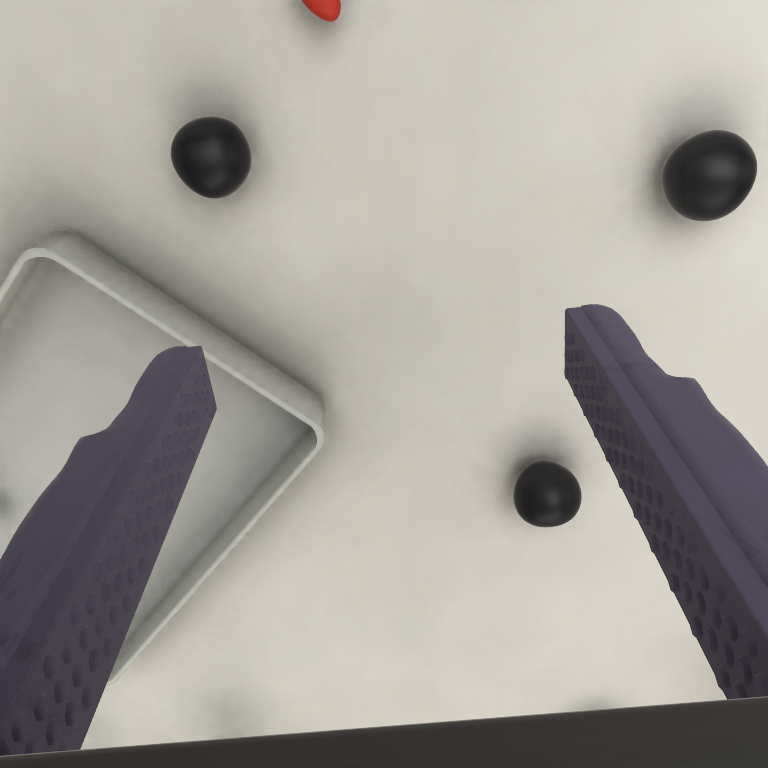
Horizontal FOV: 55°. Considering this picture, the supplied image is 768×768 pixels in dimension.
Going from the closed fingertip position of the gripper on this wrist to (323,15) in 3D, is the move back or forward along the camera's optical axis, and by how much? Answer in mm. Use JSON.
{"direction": "forward", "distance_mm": 67}

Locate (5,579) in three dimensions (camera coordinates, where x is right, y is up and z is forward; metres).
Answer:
(-0.051, -0.026, 0.099)

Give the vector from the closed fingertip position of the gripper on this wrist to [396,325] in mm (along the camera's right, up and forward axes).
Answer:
(5, 18, 134)

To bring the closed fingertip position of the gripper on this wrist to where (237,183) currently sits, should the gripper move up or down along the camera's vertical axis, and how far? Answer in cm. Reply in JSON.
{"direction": "up", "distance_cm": 6.3}

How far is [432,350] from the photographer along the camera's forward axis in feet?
1.011

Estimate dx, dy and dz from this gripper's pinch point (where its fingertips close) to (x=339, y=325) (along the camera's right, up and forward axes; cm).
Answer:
(-1.9, 1.8, 13.3)

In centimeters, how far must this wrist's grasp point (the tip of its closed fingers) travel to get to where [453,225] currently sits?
13.2

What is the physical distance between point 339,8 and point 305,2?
0.011m

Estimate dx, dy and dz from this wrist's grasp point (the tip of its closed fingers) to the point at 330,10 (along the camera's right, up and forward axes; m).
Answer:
(-0.017, 0.113, 0.066)

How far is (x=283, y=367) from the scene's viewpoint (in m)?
0.308

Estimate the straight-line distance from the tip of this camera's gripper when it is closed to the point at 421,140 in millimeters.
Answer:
132

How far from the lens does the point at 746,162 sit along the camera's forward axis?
0.250m

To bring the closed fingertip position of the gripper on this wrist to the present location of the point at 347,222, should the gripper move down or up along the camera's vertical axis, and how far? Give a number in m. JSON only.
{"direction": "up", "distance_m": 0.056}

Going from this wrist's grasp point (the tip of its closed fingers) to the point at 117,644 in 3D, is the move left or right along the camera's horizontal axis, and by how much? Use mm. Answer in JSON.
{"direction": "left", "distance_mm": 39}

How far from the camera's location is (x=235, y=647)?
37.9cm

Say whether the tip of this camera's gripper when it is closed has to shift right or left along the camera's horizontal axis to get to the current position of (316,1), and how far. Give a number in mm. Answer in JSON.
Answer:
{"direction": "left", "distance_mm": 22}

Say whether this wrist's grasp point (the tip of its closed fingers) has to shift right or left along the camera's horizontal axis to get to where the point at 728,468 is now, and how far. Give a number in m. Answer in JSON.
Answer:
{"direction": "right", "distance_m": 0.048}

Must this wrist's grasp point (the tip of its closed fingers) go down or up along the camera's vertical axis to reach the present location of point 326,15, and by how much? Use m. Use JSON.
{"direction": "up", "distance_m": 0.112}
